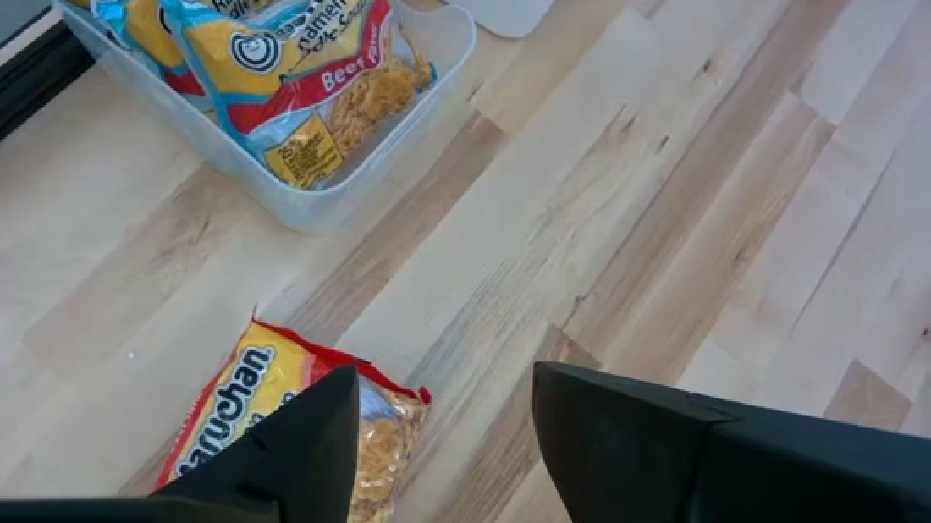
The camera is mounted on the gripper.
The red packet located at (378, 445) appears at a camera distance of 11 inches.
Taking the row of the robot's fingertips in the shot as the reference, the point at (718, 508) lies below it.
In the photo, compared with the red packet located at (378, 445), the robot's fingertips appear higher.
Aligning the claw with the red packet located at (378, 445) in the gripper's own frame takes 1 inch left and 4 inches down.
